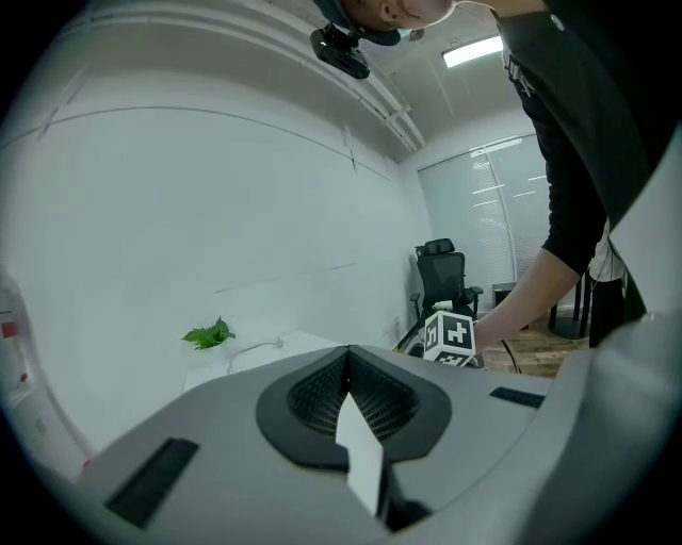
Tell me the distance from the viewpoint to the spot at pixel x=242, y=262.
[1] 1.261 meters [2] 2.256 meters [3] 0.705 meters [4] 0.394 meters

3

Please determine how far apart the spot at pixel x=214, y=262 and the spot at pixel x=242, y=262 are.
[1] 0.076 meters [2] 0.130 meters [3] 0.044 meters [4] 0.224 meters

2

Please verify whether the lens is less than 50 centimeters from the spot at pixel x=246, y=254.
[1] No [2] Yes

1

